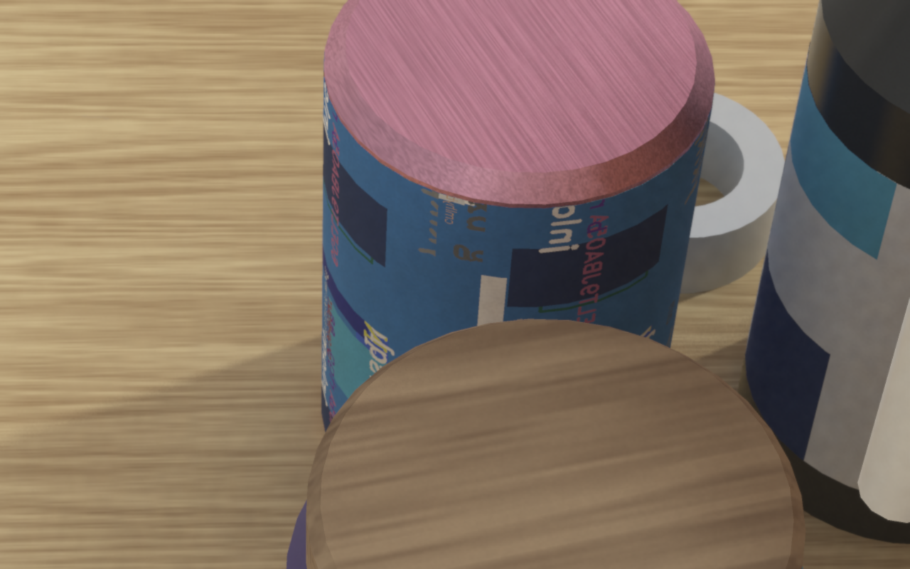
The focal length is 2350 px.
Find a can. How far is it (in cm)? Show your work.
Pixel: (505, 171)
Endpoints: (323, 216), (692, 216)
Size in pixels = 692 - 323 = 369 px
True size ~ 7.2 cm
Depth = focal length * true size / size in pixels = 2350 * 7.2 / 369 = 45.9 cm
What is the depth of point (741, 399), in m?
0.347
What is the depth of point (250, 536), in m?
0.498
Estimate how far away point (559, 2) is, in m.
0.451
